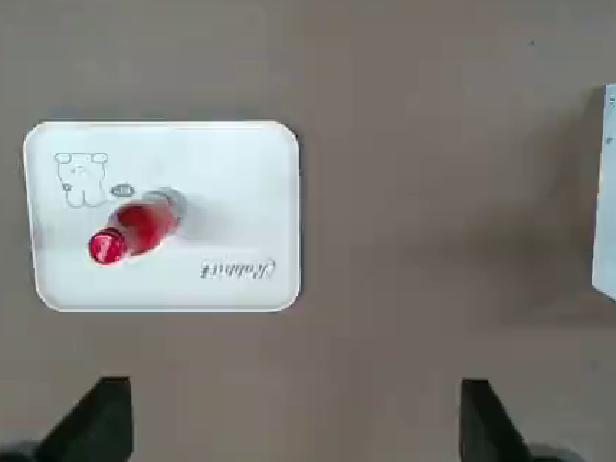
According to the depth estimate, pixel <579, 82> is 0.608 m from the camera.
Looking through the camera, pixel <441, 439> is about 0.702 m away.
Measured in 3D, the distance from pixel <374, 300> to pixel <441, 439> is 0.203 m.
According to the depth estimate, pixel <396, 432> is 0.701 m from the camera.
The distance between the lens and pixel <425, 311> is 0.667 m.
